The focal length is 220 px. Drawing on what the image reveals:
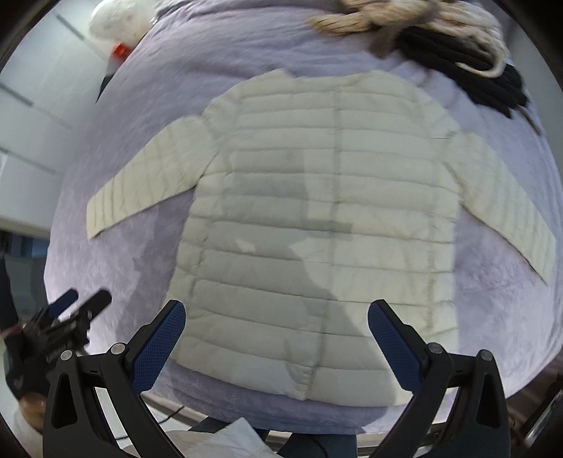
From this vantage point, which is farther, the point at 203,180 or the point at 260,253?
the point at 203,180

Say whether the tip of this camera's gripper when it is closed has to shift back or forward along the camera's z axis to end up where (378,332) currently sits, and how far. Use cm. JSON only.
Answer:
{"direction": "back", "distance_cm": 3.5}

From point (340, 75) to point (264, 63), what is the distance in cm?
17.7

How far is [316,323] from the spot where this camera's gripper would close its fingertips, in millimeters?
132

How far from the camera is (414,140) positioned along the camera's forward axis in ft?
0.818

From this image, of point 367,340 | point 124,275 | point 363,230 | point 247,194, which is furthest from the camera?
point 124,275

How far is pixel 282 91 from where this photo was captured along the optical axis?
1.056 ft

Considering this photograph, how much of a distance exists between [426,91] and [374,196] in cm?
28.7

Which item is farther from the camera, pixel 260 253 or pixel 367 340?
pixel 260 253

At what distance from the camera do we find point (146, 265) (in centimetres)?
33.5

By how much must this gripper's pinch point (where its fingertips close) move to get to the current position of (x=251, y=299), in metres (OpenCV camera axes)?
(-0.031, 0.037, 0.128)

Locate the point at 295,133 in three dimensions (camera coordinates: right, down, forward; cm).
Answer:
(3.0, -16.1, 29.9)

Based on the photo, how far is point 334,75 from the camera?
33.2 cm

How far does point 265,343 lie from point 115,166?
533 mm

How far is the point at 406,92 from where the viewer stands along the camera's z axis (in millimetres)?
262

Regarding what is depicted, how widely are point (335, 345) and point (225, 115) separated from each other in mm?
399

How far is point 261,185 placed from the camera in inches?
11.55

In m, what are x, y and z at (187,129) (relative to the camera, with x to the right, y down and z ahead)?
(-0.166, -0.207, 0.343)

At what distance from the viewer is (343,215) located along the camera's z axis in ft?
0.857

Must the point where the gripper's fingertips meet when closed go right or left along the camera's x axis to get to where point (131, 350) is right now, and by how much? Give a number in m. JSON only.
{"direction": "left", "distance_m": 0.061}

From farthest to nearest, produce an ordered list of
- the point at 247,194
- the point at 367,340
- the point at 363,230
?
the point at 247,194
the point at 363,230
the point at 367,340

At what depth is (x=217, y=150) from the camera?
1.077 feet

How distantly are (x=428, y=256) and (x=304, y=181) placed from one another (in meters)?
0.195

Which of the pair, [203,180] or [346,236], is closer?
[346,236]

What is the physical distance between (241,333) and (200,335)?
58mm

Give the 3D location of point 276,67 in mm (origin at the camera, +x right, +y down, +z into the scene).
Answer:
(2, -378, 363)

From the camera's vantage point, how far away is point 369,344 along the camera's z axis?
214mm
